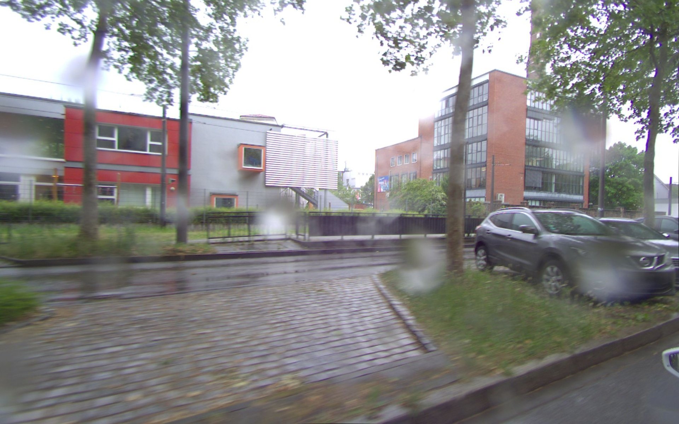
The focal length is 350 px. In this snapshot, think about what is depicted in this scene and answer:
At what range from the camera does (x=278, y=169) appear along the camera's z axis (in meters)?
26.9

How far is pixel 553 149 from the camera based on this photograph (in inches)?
1808

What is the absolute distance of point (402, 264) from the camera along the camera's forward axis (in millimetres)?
7359

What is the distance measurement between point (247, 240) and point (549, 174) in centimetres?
4608

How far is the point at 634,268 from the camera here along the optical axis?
5.23 m

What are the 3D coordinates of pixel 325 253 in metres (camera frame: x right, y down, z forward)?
(-0.59, 1.35, 12.65)

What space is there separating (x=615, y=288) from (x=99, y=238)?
11294 millimetres

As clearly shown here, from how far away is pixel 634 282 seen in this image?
5.19 meters

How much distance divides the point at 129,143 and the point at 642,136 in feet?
84.6

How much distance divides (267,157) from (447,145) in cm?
2184

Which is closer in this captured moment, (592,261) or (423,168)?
(592,261)

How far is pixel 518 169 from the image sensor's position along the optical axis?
43027mm

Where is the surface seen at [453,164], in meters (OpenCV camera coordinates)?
(1.98, -0.86, 6.17)

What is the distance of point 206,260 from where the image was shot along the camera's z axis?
34.4 feet

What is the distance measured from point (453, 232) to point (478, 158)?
39.4 m

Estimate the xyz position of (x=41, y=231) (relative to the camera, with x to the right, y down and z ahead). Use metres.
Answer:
(-7.52, 0.42, 8.70)

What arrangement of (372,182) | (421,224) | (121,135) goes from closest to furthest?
(421,224) < (121,135) < (372,182)

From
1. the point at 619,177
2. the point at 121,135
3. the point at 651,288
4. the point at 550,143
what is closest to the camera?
the point at 651,288

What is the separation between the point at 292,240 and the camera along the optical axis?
39.3ft

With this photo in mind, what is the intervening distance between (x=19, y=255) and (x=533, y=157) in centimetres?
4893

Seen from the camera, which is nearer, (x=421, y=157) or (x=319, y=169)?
(x=319, y=169)

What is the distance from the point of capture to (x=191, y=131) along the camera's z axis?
24279mm
